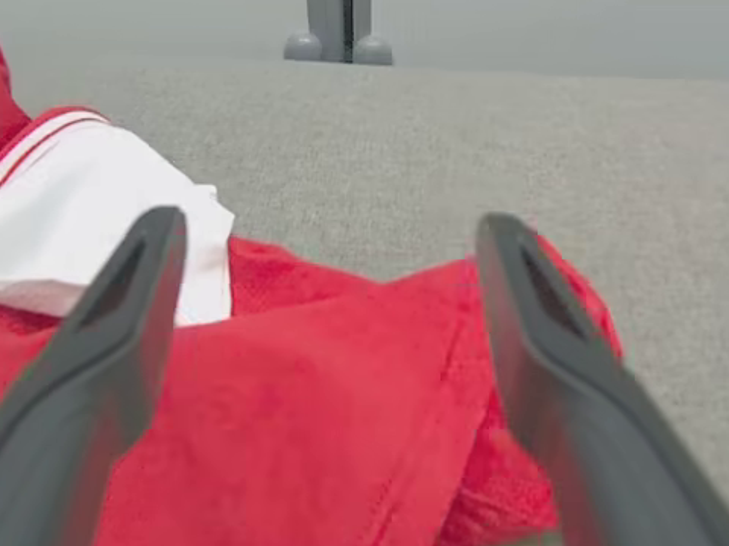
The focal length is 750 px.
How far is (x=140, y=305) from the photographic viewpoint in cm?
8.7

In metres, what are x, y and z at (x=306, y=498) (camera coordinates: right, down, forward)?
(-0.016, 0.059, 0.203)

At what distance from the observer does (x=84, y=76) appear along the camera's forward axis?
17.08 inches

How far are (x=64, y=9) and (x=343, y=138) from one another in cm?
53.1

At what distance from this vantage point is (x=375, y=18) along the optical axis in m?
0.715

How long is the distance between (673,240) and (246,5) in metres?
0.539

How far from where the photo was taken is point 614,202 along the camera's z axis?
1.084 feet

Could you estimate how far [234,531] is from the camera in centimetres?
20.2

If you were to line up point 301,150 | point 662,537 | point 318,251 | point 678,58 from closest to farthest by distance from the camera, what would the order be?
point 662,537 → point 318,251 → point 301,150 → point 678,58

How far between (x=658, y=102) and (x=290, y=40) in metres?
0.431

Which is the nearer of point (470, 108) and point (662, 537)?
point (662, 537)

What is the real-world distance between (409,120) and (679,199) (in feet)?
0.446

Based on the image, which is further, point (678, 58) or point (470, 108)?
point (678, 58)

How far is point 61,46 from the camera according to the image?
779mm

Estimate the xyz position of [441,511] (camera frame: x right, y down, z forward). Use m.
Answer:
(0.019, 0.060, 0.198)

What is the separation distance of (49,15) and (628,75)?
23.56 inches

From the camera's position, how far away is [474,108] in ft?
1.305

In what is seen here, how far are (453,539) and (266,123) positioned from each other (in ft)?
0.780

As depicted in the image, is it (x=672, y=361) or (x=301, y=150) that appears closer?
(x=672, y=361)

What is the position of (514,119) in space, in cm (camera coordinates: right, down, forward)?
(7.9, -8.2, 39.0)

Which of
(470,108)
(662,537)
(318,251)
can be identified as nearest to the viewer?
(662,537)

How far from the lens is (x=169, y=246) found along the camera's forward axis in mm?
97

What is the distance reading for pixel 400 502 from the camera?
0.198 meters
